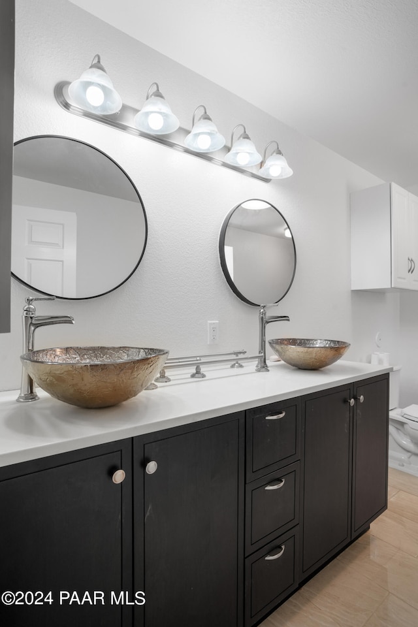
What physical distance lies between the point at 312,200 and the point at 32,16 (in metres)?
1.84

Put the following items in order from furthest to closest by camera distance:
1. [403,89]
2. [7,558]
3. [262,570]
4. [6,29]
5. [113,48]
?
1. [403,89]
2. [113,48]
3. [262,570]
4. [6,29]
5. [7,558]

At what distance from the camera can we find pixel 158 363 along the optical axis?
1.06 metres

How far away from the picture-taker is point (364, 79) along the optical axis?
1.91m

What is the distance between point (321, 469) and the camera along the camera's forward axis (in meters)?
1.47

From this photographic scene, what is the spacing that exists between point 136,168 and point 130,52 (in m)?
0.52

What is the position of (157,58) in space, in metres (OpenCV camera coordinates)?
(-0.24, -1.21, 1.66)

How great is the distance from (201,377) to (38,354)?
0.68 m

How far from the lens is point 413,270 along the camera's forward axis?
2.80 meters

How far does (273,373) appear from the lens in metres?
1.70

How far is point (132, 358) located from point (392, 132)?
240 centimetres

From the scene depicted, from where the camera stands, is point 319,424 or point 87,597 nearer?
point 87,597

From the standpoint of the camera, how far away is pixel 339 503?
158 centimetres

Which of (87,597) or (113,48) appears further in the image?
(113,48)

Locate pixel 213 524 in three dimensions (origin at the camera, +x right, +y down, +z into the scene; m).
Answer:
(0.02, 0.66, 1.09)

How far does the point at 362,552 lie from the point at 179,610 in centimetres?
116

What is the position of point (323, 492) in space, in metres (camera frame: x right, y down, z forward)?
(0.49, 0.76, 1.49)

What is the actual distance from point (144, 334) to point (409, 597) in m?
1.58

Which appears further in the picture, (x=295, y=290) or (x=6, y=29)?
(x=295, y=290)

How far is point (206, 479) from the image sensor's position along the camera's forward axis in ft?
3.51

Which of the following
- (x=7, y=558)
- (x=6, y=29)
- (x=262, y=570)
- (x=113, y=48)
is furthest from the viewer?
(x=113, y=48)

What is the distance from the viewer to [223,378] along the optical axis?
156 centimetres

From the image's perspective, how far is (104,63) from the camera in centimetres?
149
